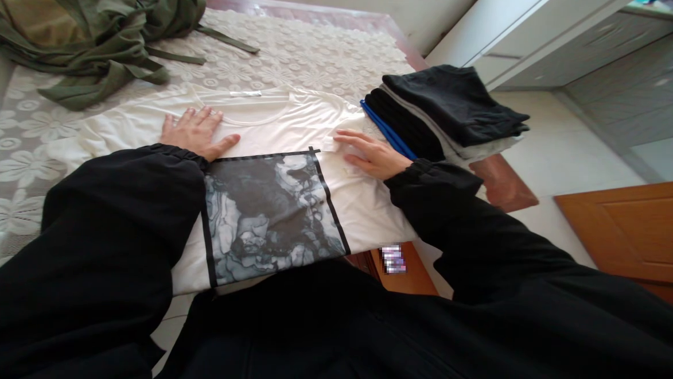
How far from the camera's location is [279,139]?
0.340m

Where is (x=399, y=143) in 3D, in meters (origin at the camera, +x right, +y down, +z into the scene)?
(0.137, -0.137, 0.433)

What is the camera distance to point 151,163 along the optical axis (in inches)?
7.02

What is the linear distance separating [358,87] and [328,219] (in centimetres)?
45.6

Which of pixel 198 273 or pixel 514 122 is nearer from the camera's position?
pixel 198 273

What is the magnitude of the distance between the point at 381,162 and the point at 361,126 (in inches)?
6.29

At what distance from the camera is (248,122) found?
0.331 metres

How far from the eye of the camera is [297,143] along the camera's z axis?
0.351 metres

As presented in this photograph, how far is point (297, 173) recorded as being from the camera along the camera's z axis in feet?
1.072

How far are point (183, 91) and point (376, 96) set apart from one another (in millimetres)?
414

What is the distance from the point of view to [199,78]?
329 mm

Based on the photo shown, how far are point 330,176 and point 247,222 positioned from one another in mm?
183

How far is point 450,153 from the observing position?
0.390 meters

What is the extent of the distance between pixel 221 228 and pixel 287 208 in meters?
0.110

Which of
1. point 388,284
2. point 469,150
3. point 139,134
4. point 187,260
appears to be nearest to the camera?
point 187,260

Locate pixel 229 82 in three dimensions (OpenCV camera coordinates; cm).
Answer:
(-23.5, -31.5, 34.9)

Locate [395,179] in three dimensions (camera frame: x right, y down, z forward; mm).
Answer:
(96, -23, 324)

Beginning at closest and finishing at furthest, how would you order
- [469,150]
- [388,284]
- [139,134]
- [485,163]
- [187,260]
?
[187,260] < [139,134] < [469,150] < [485,163] < [388,284]

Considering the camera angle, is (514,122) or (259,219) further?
(514,122)

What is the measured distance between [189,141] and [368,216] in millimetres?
343

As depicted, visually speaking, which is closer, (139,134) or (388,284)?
(139,134)

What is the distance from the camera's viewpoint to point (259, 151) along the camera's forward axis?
31.6cm

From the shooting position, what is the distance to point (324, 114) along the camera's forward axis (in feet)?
1.322
